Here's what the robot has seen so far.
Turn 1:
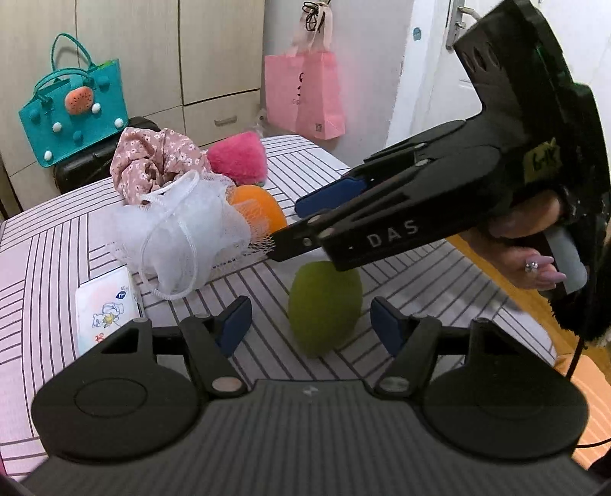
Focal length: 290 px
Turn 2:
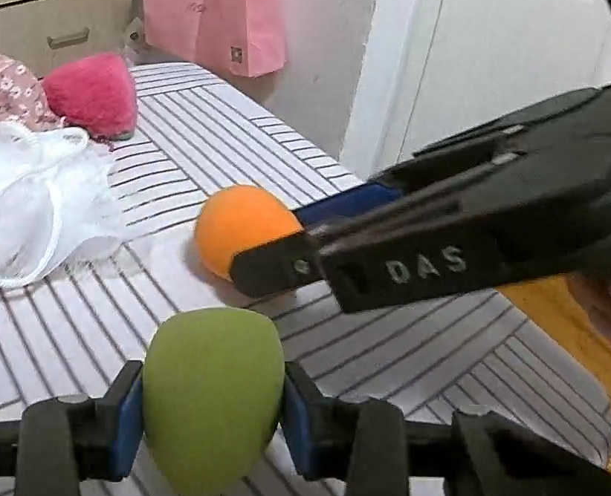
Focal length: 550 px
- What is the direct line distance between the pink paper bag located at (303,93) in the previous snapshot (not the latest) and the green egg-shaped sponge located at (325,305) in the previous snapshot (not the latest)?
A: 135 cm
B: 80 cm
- B
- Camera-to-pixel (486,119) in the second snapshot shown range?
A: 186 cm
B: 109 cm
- B
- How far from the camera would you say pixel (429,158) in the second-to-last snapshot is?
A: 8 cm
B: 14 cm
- B
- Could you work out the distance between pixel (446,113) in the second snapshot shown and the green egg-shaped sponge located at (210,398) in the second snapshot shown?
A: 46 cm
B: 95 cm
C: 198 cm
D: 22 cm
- B
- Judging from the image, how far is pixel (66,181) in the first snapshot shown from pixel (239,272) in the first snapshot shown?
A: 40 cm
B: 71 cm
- B
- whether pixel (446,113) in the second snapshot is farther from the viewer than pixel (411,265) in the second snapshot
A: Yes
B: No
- A
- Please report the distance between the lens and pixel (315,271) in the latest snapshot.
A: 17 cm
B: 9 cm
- A
